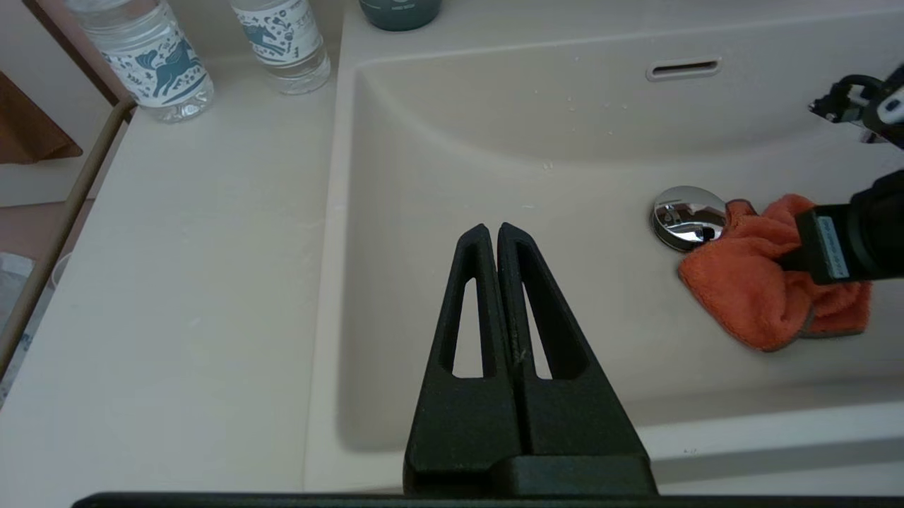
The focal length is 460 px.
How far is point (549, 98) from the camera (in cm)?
41.9
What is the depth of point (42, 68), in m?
0.51
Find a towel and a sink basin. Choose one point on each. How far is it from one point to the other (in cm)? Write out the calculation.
Towel: pixel (767, 304), depth ≈ 34.7 cm
Sink basin: pixel (525, 135), depth ≈ 44.1 cm
Gap across the image ≈ 23.1 cm
Depth gap = 44.1 - 34.7 = 9.4 cm
Distance = √(gap across the image² + depth gap²) = √(23.1² + 9.4²) = 24.9 cm
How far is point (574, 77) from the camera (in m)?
0.41
